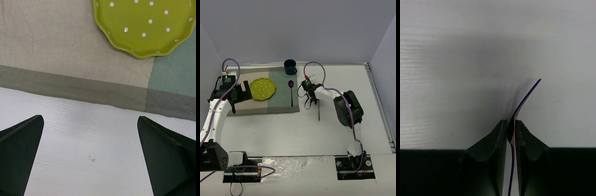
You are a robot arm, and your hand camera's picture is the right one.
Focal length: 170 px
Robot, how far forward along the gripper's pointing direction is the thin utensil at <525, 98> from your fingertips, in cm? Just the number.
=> 2.0
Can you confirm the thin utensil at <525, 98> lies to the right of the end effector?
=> Yes
